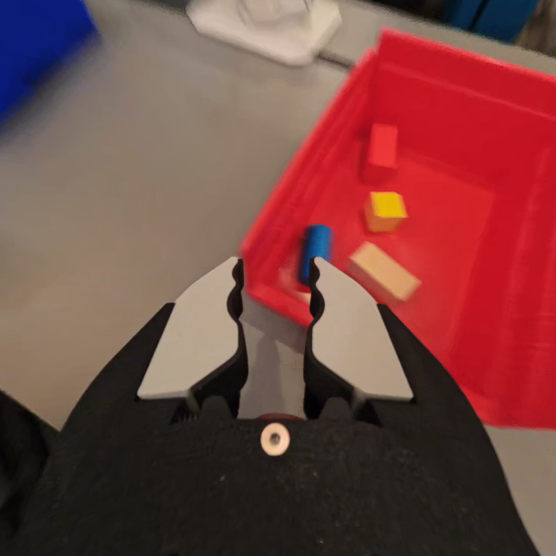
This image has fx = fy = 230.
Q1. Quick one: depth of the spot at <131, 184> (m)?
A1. 0.299

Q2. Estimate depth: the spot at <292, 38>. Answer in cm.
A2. 38.4

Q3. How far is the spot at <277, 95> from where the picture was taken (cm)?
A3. 34.9

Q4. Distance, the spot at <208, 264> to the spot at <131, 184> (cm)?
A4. 15.6

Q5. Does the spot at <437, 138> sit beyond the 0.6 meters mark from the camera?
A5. no

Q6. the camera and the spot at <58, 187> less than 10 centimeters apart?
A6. no

